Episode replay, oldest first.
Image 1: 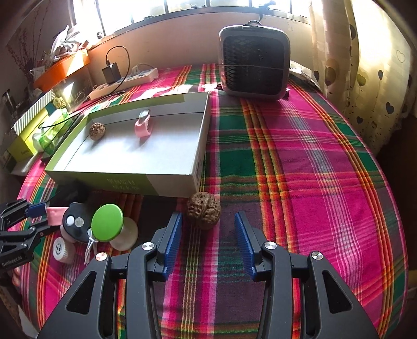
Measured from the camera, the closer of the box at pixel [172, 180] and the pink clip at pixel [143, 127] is the box.
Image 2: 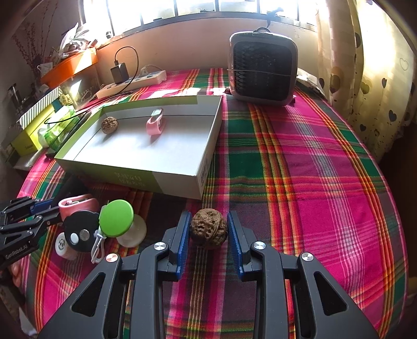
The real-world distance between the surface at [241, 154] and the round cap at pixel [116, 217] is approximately 14.4 cm.
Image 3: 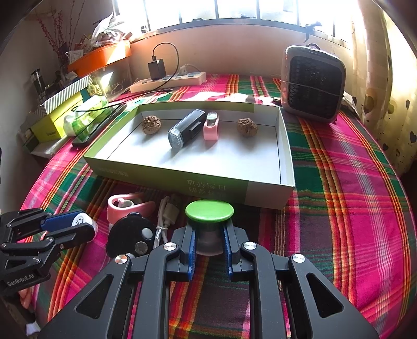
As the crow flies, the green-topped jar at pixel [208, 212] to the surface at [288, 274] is 6.4 cm.
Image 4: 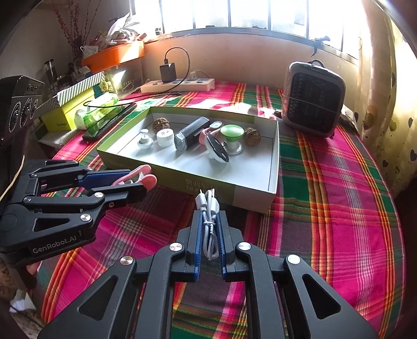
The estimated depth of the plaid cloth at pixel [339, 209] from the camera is 15.1 cm.
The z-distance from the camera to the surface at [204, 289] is 11.2 cm.
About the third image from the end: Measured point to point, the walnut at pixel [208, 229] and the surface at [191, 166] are 8.7 cm apart.
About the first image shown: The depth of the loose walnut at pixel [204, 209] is 11.4 cm.
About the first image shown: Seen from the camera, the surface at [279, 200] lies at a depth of 13.6 cm.
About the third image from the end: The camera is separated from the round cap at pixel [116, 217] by 10.9 cm.
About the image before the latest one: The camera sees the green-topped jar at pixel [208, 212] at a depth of 10.5 cm.
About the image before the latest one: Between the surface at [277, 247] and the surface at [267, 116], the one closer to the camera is the surface at [277, 247].
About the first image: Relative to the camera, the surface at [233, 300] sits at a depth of 9.0 cm.
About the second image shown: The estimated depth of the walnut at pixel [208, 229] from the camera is 10.1 cm.
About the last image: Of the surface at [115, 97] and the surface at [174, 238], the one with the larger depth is the surface at [115, 97].
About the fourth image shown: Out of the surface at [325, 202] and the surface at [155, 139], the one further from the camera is the surface at [155, 139].
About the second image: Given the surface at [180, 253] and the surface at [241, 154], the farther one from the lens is the surface at [241, 154].
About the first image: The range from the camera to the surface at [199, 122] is 21.4 cm.
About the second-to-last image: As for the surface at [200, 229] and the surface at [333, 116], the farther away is the surface at [333, 116].
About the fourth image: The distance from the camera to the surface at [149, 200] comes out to 17.9 cm.
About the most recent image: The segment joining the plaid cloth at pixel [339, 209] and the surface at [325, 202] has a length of 2.4 cm.
